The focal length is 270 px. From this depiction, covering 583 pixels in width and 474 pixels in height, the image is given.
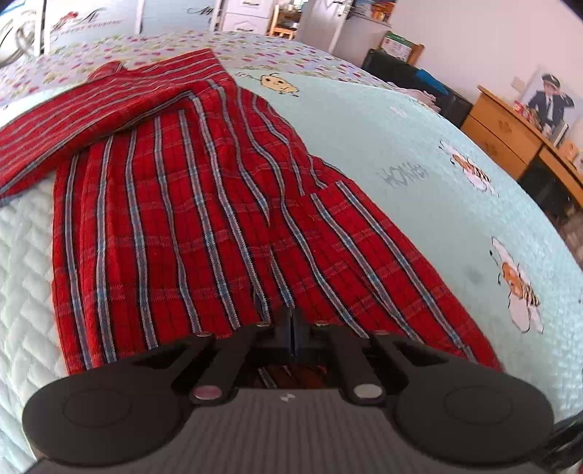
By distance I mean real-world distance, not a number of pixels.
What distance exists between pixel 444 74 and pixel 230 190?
2.171 meters

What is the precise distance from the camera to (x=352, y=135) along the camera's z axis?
0.372m

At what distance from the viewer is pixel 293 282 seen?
0.579 feet

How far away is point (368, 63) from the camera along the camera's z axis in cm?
135.2

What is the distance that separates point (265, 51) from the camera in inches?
27.40

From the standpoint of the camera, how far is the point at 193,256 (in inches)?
6.52

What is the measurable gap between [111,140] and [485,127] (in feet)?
4.997

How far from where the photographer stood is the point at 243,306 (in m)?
0.161

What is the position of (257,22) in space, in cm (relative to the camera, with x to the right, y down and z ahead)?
(-23.7, -174.1, 155.0)

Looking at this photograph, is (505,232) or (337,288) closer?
(337,288)

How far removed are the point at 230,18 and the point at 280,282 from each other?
7.088 ft

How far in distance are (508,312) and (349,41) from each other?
2726 millimetres

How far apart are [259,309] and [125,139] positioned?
0.193m

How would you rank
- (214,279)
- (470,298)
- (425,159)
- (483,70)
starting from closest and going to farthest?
(214,279), (470,298), (425,159), (483,70)

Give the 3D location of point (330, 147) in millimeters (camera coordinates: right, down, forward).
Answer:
(52, -126, 321)

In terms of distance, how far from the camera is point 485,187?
1.450ft

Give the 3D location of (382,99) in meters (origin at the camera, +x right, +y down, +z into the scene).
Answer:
(0.248, -0.396, 0.615)

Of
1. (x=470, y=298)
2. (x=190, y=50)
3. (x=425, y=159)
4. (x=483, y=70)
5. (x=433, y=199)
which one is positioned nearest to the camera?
(x=470, y=298)

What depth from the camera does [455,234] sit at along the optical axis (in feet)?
0.914

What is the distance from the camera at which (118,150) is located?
0.626 ft

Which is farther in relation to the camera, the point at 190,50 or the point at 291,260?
the point at 190,50

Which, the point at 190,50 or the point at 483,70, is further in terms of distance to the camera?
the point at 483,70

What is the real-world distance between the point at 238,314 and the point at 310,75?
0.656 m
